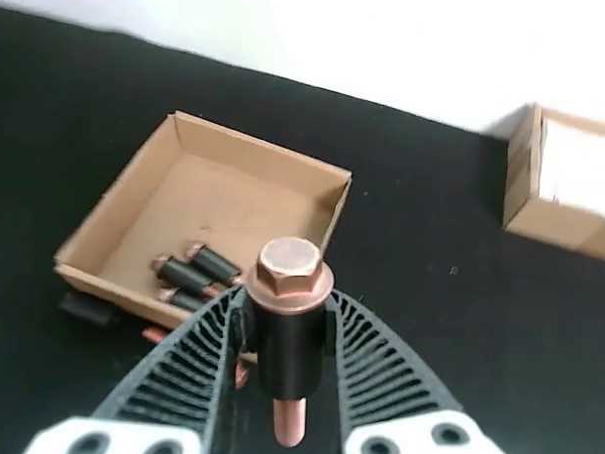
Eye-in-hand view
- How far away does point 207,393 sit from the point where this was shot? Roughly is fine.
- Approximately 9 cm
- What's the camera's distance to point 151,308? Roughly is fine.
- Approximately 29 cm
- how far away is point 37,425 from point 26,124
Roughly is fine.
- Approximately 26 cm
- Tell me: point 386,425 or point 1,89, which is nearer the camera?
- Point 386,425
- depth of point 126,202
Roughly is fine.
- Approximately 34 cm
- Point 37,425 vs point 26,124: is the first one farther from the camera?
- No
